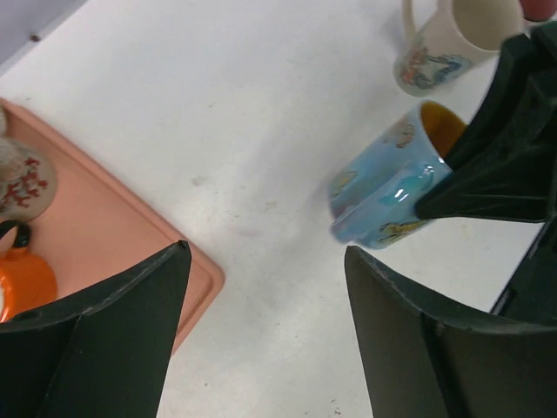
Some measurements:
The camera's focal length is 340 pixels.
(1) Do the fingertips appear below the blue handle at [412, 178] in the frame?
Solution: yes
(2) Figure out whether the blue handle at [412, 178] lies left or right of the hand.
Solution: right
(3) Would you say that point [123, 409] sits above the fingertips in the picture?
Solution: no
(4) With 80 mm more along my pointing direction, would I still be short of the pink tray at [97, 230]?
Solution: yes
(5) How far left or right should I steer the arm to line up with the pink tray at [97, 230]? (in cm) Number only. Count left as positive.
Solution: 20.6
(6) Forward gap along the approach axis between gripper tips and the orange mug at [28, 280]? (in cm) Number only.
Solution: 7.3
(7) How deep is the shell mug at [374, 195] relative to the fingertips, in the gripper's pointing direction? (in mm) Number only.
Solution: 76
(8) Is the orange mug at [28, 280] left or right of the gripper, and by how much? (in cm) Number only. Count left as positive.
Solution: 23.9
